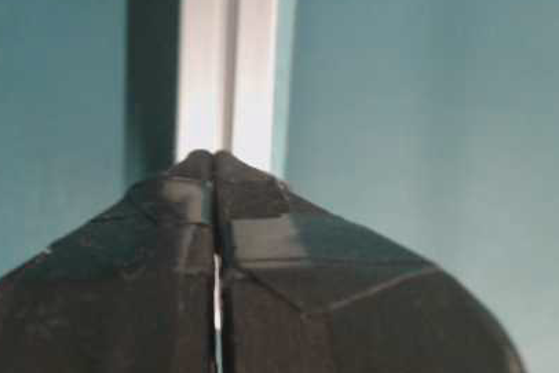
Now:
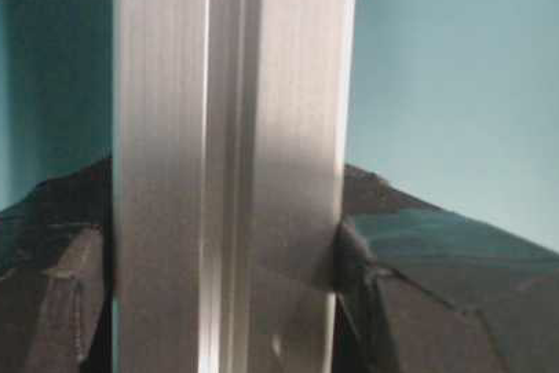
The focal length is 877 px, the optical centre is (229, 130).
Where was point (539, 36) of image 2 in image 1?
[409, 15]
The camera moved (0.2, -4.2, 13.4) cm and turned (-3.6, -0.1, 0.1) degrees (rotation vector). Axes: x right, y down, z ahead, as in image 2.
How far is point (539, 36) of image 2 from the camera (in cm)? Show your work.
Match in image 1: (409, 15)
Lens distortion: small
Without the rotation = (409, 15) rotated by (3.6, 0.1, -0.1) degrees = (412, -42)
Shift in x = 412 - 539 = -127 px
Pixels from centre = 412 - 229 = 183 px
Depth = (focal length * move right - pixels from centre * move ahead) / shift = (877 * 0.2 - 183 * 13.4) / (-127) = (175.4 - 2452.2) / (-127) = -2276.8 / (-127) = 17.9 cm
